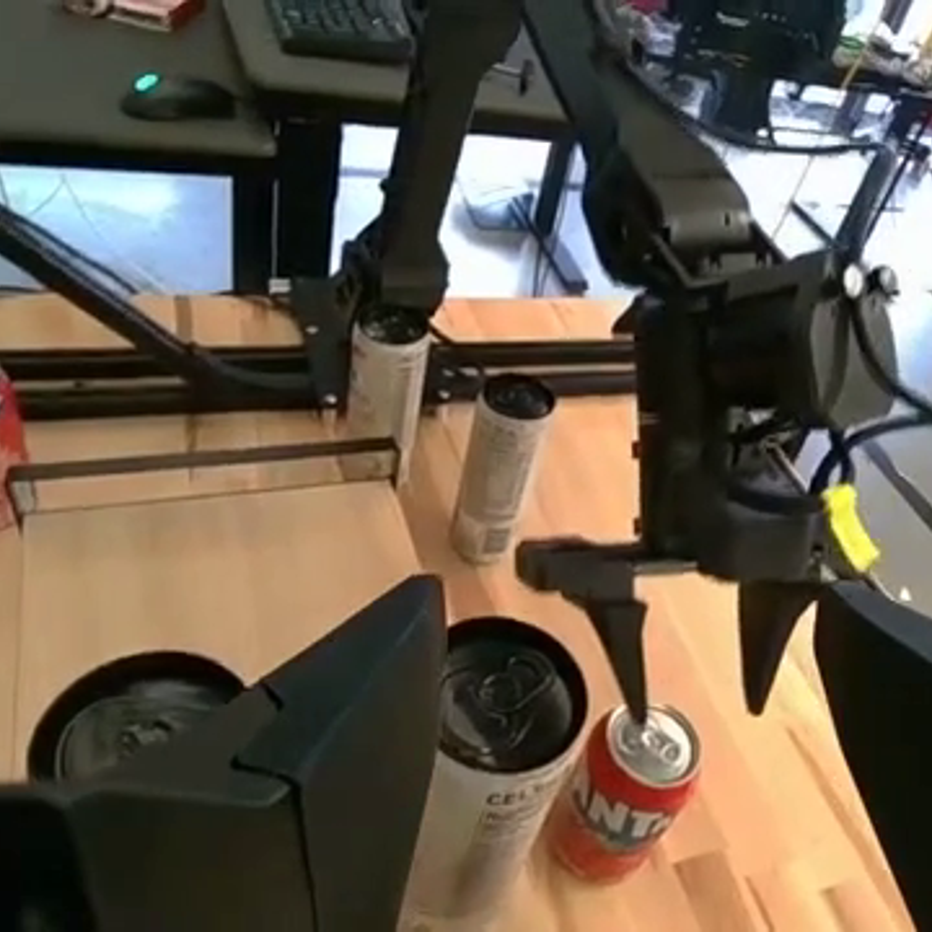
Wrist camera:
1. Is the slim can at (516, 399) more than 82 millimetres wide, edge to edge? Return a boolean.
false
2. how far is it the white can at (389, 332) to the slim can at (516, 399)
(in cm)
11.4 centimetres
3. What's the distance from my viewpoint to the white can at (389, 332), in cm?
63.4 centimetres
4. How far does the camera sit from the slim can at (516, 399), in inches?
24.0 inches
